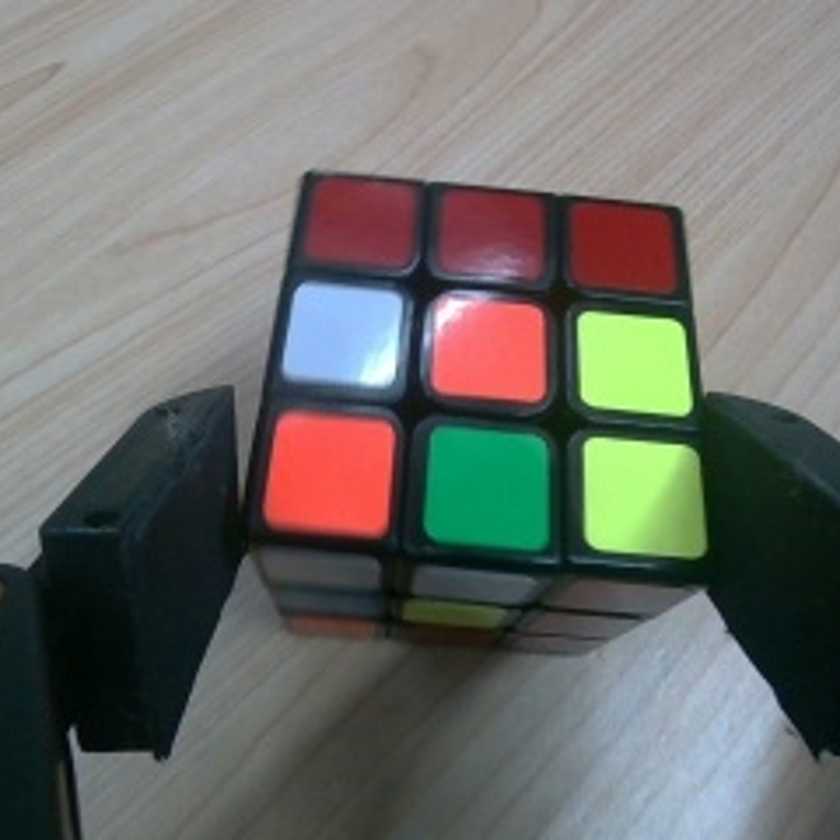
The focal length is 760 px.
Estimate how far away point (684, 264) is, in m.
0.098
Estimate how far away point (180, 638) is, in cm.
7.9
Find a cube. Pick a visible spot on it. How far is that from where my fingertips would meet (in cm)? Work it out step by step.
Where the fingertips would meet: at (460, 471), depth ≈ 11.4 cm
Cube: at (484, 393), depth ≈ 9.0 cm
Ahead = object depth − fingertip depth = 9.0 − 11.4 = -2.4 cm
Right of the fingertips ≈ 0.1 cm
Down from the fingertips ≈ -1.1 cm
Straight-line distance = √(ahead² + right² + down²) = √((-2.4)² + 0.1² + (-1.1)²) = 2.6 cm
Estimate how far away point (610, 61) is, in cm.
20.2
